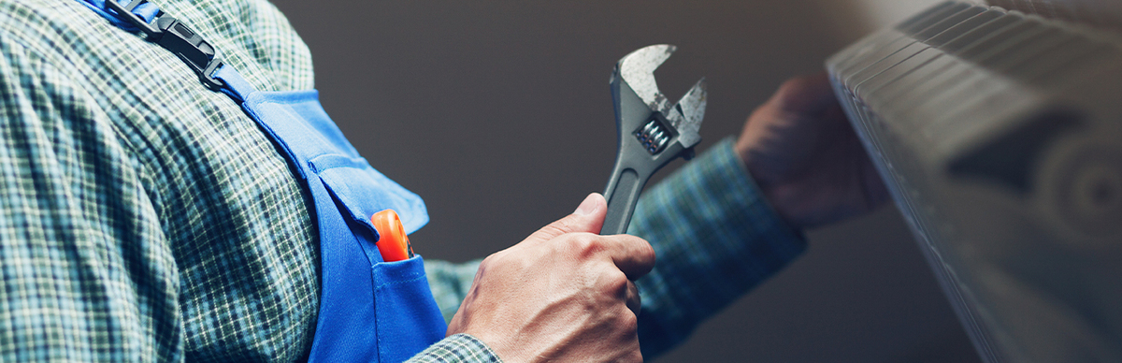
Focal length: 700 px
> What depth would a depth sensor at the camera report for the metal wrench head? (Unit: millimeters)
I'd estimate 402 millimeters.
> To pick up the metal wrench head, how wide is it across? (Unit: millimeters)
About 65 millimeters across.
